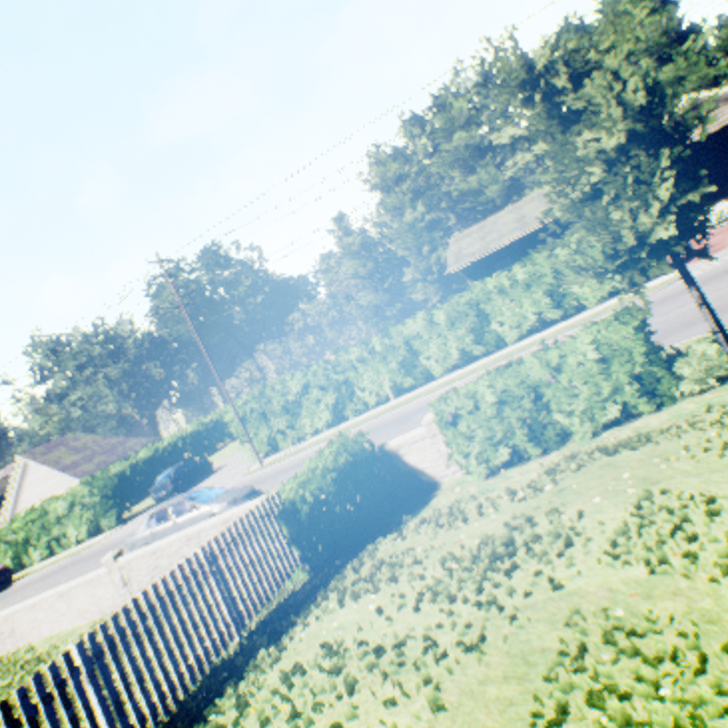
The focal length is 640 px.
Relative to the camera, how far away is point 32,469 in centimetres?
5296

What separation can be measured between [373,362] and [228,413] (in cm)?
863

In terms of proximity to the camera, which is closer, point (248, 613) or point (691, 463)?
point (691, 463)

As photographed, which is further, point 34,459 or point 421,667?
point 34,459

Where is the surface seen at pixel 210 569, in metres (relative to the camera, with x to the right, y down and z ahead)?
(-2.12, 2.71, 8.85)

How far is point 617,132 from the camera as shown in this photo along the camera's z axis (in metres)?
9.83

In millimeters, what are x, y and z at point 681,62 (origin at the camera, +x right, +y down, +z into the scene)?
(34995, -33872, 71016)

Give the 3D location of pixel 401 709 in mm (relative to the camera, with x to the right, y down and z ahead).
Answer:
(237, 2475, 5071)

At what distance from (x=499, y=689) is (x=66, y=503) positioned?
39792 millimetres

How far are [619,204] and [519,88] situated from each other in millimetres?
2742

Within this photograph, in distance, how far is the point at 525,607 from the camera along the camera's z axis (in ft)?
19.0

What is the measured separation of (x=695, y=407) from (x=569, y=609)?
7.04 m

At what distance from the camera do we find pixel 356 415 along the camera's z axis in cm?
3347

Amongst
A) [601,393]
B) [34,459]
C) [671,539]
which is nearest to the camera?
[671,539]

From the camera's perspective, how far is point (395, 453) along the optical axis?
1451cm

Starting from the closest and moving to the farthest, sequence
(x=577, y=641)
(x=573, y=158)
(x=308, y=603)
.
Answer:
1. (x=577, y=641)
2. (x=308, y=603)
3. (x=573, y=158)

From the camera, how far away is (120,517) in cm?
3942

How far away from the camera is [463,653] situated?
5.47 meters

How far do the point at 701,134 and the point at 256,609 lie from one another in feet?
32.0

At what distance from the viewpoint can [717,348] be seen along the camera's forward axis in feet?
38.3

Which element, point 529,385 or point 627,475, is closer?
point 627,475

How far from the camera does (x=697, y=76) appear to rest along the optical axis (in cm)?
7107

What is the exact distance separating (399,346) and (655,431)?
22342 mm
